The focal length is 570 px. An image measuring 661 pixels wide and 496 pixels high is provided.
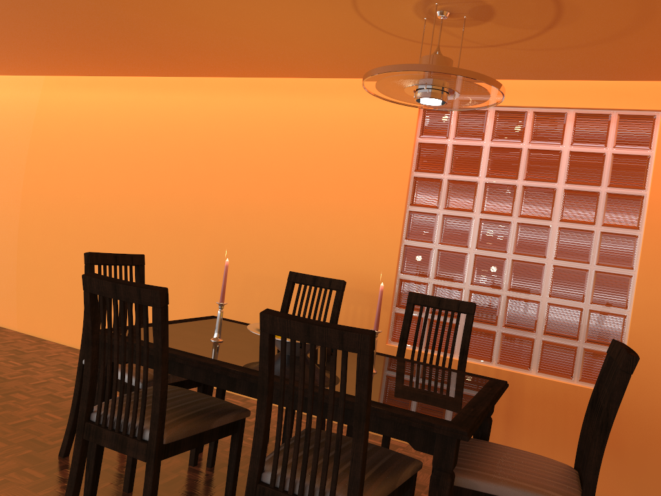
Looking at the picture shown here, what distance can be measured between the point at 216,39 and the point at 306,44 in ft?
1.24

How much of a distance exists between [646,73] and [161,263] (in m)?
2.77

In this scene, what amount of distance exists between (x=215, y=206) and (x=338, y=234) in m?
0.83

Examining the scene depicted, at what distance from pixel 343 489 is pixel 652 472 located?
1.78 meters

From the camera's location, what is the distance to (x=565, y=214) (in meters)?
2.63

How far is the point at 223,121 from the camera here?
3.42 meters

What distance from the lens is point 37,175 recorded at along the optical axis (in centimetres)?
408

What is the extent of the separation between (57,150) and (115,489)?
9.04ft

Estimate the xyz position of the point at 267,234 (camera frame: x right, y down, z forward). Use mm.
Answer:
(-359, -79, 3268)

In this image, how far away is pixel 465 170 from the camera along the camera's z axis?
2830mm

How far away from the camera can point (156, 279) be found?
11.8ft

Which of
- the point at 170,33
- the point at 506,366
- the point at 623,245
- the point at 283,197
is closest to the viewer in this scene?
the point at 170,33

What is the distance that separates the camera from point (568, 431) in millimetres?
2575

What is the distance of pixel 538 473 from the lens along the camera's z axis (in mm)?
1582

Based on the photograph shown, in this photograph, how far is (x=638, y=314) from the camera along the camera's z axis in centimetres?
248

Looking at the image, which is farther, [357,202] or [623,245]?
[357,202]

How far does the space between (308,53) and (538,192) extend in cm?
124

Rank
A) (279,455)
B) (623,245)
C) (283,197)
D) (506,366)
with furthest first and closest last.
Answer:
(283,197) > (506,366) > (623,245) > (279,455)

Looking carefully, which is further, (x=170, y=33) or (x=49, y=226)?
(x=49, y=226)

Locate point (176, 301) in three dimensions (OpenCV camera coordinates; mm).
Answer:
(-948, 332, 3524)

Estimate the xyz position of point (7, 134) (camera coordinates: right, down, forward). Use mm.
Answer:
(-2388, -842, 4230)

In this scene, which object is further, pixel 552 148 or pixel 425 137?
pixel 425 137

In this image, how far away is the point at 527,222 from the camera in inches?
106
